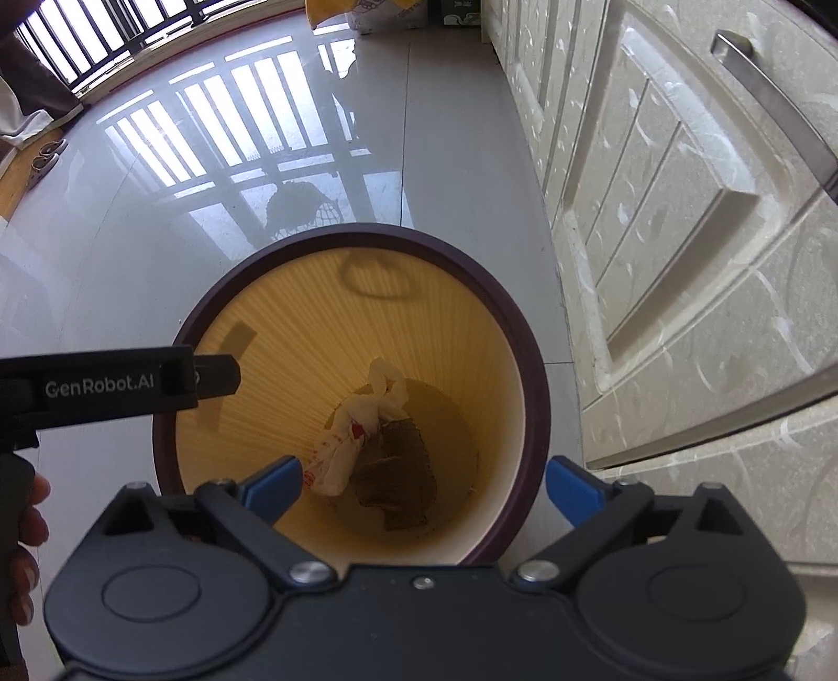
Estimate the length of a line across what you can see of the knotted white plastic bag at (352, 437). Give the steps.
Real size: about 16.5 cm
Edges: (312, 491), (402, 373)
Apparent size = sqrt((402 - 312)^2 + (491 - 373)^2) = 148 px
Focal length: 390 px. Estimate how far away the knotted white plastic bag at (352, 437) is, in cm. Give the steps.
Distance from the camera = focal length * real size / apparent size = 390 * 16.5 / 148 = 43.5 cm
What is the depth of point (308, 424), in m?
0.406
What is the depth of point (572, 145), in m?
0.328
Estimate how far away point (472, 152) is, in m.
0.617
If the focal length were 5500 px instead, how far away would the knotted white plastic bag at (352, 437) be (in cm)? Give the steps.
Distance from the camera = focal length * real size / apparent size = 5500 * 16.5 / 148 = 613.2 cm
